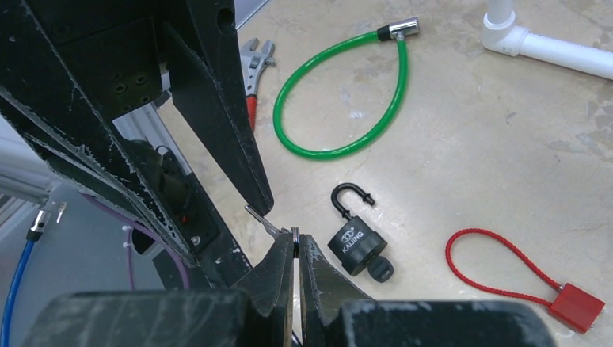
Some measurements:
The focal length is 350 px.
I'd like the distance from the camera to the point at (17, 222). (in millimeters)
693
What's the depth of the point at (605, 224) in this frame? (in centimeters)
33.9
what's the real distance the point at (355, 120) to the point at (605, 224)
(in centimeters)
30.2
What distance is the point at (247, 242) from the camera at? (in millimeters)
483
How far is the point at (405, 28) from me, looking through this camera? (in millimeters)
500
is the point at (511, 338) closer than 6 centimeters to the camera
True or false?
true
